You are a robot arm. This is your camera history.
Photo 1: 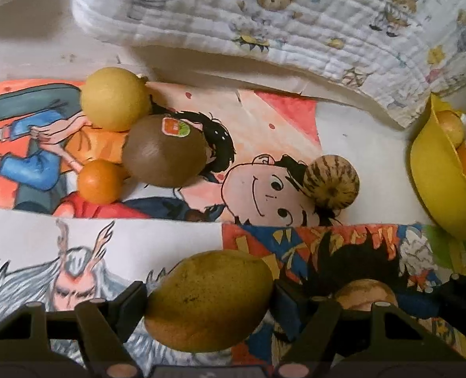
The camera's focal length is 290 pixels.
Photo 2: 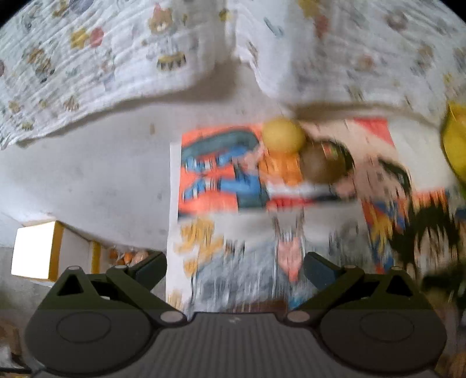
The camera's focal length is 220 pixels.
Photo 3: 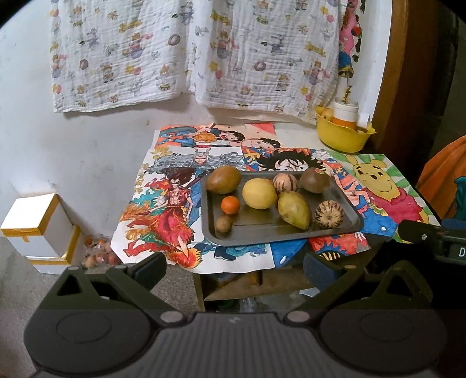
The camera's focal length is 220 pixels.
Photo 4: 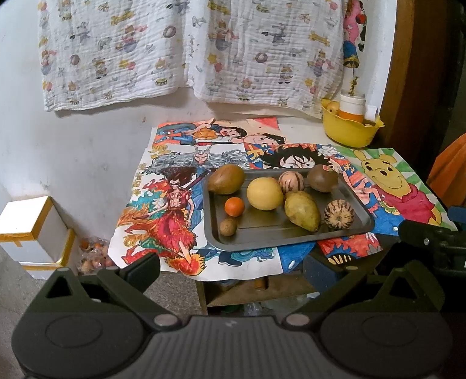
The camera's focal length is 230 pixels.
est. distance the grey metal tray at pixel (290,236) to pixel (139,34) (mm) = 636
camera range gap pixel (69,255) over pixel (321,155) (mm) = 261
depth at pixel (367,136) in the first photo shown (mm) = 369
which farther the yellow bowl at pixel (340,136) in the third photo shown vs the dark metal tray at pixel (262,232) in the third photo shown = yellow bowl
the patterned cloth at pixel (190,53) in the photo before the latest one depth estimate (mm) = 506
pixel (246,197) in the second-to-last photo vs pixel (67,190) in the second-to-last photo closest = pixel (246,197) in the second-to-last photo
